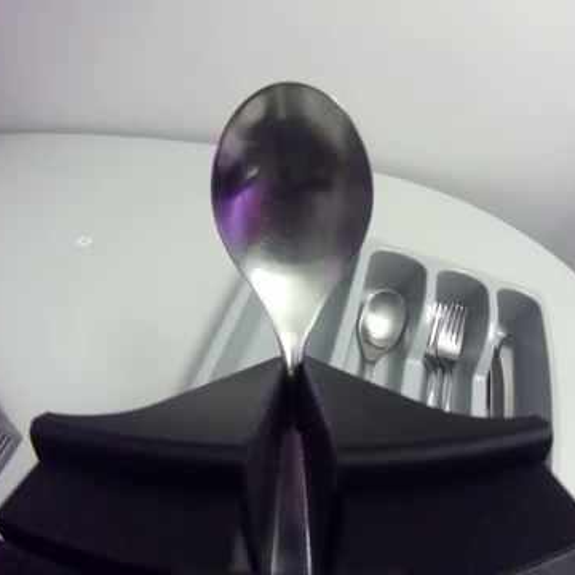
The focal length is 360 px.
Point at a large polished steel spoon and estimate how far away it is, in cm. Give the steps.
Location: (291, 176)
Opposite edges: (228, 255), (373, 180)
Size in the image = √((373 − 228)² + (255 − 180)²) = 163 px
True size ≈ 4.5 cm
Distance = focal length × true size ÷ size in the image = 360 × 4.5 ÷ 163 = 9.9 cm
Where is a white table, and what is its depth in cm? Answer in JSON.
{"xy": [71, 190], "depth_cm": 44.7}
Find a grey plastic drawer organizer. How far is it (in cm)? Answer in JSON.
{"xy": [534, 307], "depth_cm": 30.8}
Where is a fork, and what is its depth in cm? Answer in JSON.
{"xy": [443, 339], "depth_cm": 31.6}
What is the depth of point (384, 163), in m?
0.555
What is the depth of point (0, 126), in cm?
59.7
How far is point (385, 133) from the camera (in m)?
0.517
